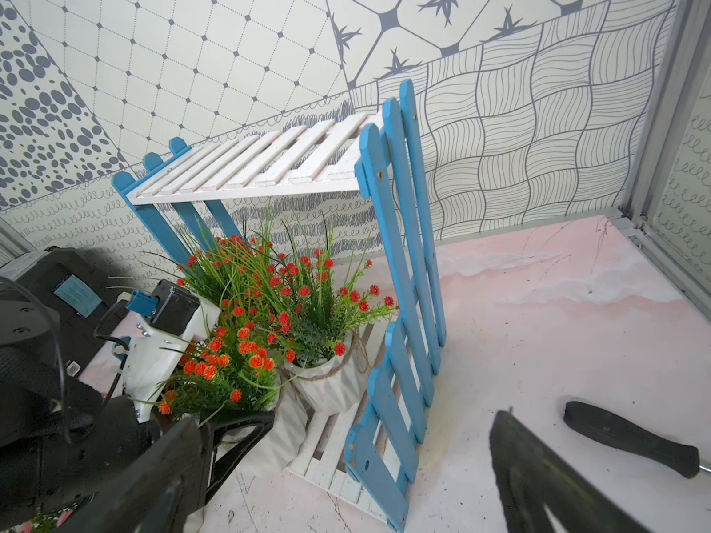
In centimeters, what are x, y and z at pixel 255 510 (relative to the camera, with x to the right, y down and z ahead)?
(-10.8, 24.4, 31.9)

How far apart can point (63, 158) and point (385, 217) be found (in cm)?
65.2

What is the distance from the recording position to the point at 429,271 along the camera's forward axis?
1.021 feet

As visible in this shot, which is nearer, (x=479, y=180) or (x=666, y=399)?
(x=666, y=399)

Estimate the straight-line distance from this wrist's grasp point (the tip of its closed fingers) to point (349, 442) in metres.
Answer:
0.10

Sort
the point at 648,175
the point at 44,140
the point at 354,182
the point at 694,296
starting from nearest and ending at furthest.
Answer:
the point at 354,182 < the point at 694,296 < the point at 648,175 < the point at 44,140

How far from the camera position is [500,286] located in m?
0.44

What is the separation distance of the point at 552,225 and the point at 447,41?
309mm

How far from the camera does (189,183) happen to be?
0.26 m

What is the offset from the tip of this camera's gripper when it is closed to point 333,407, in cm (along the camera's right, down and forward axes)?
(-2.2, 10.1, 24.6)

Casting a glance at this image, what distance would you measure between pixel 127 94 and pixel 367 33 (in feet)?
1.22

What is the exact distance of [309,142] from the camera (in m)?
0.24

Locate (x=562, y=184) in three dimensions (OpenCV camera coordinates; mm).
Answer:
(330, -123, 494)

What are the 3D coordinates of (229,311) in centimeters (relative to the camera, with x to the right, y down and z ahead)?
(-12.4, 4.1, 28.7)

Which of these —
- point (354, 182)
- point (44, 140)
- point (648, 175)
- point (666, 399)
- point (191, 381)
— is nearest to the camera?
point (354, 182)

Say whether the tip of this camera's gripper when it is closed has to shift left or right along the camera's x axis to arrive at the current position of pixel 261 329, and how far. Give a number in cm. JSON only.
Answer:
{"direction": "left", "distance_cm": 8.1}

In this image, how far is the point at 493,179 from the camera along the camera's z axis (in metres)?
0.49

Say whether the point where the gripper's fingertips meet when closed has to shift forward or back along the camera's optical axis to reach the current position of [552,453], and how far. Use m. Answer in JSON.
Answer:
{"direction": "back", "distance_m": 0.019}

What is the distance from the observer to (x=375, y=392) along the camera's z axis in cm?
20.8

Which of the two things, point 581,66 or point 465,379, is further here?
point 581,66

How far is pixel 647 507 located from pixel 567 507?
29.3 cm

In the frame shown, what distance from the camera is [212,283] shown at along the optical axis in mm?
368

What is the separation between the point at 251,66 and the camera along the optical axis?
40.8 cm

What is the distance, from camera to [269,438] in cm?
30.7

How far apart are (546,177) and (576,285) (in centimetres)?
17.4

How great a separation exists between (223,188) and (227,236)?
212 mm
